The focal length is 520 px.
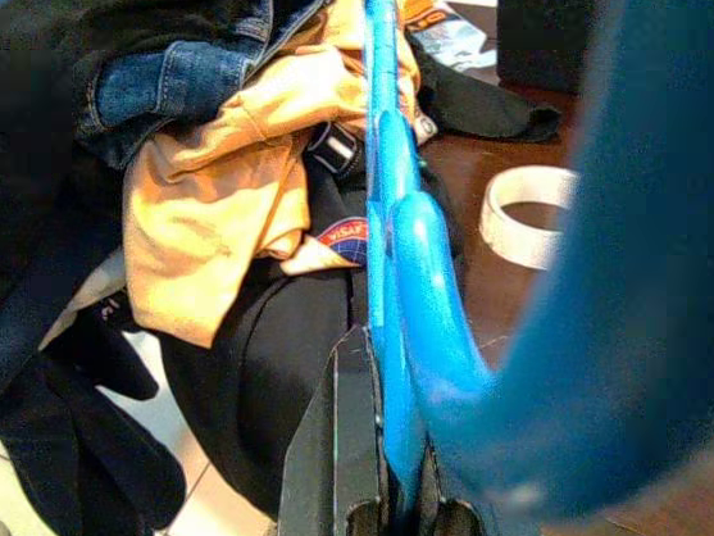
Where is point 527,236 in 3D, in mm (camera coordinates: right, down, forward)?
(103, -19, 318)

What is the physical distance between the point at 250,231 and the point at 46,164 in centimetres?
10.9

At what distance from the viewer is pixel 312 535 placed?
0.197 ft

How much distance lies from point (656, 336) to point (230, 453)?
284 mm

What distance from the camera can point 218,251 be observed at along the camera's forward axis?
0.261 metres

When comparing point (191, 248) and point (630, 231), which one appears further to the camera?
point (191, 248)

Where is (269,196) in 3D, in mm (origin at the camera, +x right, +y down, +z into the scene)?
(-46, -38, 273)

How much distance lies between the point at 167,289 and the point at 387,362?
20.8 centimetres

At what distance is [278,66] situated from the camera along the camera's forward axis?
0.276 meters

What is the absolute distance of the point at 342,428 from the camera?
71mm

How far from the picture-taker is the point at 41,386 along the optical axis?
1.002 ft

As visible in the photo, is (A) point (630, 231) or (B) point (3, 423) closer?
(A) point (630, 231)

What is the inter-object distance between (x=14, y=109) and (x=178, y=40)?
8.5cm

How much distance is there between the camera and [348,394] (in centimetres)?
7.6

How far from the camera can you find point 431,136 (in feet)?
1.389

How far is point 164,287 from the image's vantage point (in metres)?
0.255

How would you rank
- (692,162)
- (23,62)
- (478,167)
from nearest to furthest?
(692,162) < (23,62) < (478,167)
